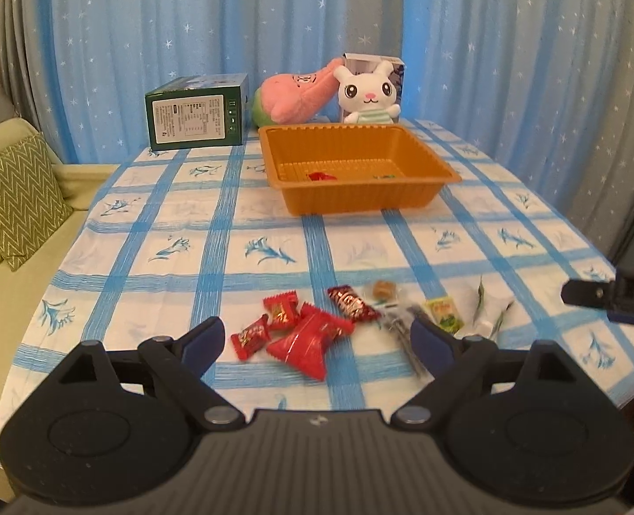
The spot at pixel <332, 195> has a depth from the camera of forty-one centimetres.
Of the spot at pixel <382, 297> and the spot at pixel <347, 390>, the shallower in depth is the spot at pixel <347, 390>.
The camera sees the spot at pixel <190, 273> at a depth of thirty-four centimetres.
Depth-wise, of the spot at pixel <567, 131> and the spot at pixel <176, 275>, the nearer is the spot at pixel <176, 275>.
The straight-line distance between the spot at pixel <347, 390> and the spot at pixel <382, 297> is eleven centimetres.
